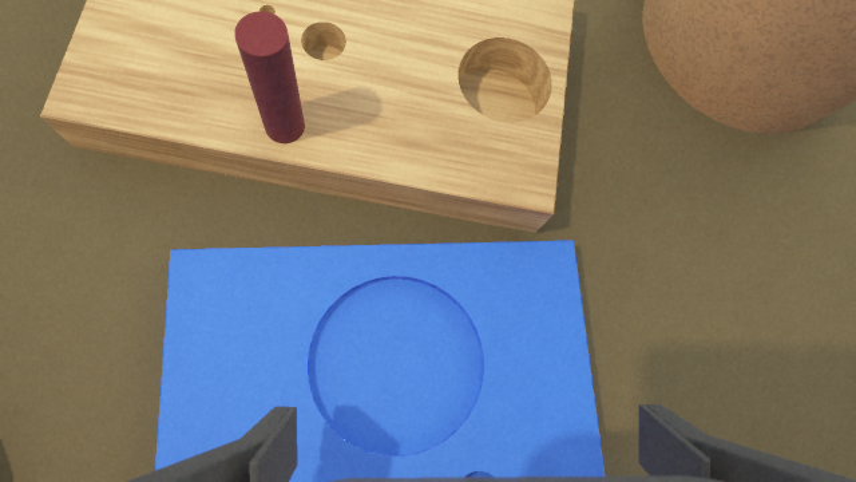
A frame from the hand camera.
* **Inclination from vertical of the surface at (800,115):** 3°
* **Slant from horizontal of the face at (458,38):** 0°
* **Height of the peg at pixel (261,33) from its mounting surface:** 5 cm
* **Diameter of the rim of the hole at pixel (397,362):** 5 cm
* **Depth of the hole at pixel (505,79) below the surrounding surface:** 2 cm
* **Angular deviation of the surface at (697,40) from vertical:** 3°
